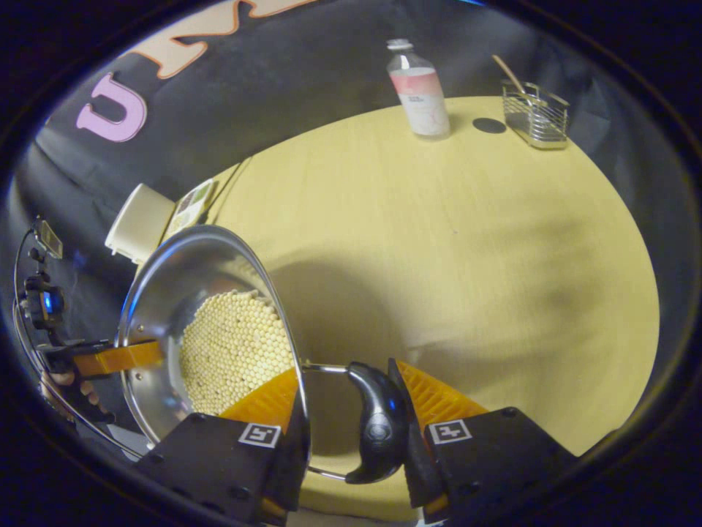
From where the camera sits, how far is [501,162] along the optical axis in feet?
0.76

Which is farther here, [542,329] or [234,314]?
[234,314]

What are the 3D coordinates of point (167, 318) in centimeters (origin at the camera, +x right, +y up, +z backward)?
(-23.0, -7.5, -21.9)

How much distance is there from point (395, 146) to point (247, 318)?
1.068ft

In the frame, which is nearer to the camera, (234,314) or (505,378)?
(505,378)

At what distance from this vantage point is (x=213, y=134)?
1.281 feet

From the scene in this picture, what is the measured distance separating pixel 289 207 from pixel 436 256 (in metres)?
0.23

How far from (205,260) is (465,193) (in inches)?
11.39

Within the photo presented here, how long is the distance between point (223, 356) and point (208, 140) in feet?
1.73

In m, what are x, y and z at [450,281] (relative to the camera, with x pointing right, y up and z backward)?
(0.093, -0.018, -0.204)

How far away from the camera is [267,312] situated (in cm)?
19.3

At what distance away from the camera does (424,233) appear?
0.23m

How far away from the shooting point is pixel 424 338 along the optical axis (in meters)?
0.19

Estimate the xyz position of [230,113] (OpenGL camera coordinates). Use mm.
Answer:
(-251, 360, -348)

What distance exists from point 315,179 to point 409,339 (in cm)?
29.0

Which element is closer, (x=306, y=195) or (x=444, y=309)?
(x=444, y=309)

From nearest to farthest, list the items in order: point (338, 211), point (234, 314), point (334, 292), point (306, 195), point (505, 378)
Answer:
point (505, 378), point (234, 314), point (334, 292), point (338, 211), point (306, 195)

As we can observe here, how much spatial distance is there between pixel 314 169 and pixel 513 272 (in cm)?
33.2

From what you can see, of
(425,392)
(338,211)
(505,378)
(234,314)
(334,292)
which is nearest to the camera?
(425,392)

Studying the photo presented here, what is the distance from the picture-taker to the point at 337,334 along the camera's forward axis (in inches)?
8.81

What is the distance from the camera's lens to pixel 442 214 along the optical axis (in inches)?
9.29

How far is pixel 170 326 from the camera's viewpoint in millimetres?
221

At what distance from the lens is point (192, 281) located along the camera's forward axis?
21.8cm
